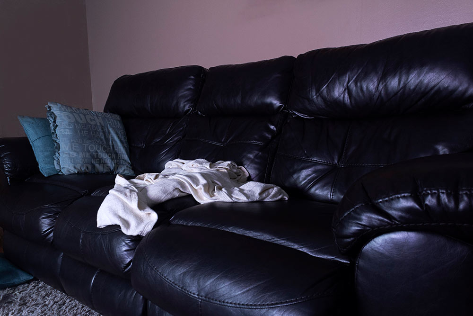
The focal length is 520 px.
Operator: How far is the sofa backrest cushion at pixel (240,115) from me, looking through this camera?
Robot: Seen from the camera, the sofa backrest cushion at pixel (240,115) lies at a depth of 2.35 meters.
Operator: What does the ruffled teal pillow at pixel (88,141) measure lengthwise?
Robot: Judging from the image, the ruffled teal pillow at pixel (88,141) is about 0.49 meters long.
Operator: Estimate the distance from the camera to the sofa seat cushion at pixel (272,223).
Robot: The range from the camera to the sofa seat cushion at pixel (272,223) is 1.52 meters.
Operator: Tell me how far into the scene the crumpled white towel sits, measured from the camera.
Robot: The image puts the crumpled white towel at a depth of 1.86 meters.
